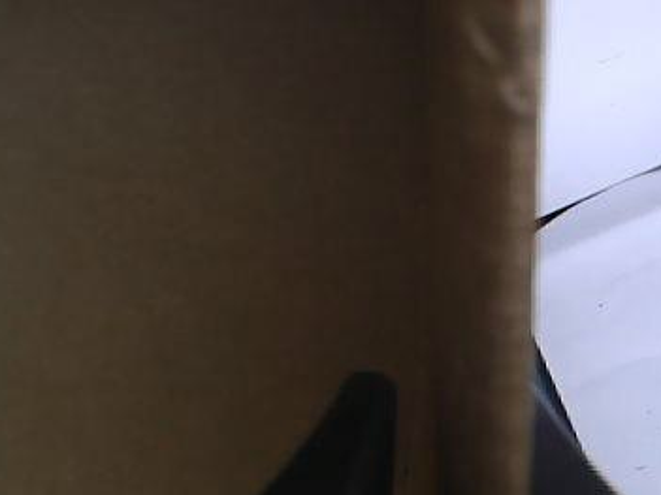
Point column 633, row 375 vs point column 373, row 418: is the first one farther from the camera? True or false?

True.

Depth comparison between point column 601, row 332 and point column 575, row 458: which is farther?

Point column 601, row 332.

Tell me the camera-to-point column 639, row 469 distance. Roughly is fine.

Approximately 32 centimeters.

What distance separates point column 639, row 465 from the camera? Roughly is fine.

Approximately 32 centimeters.

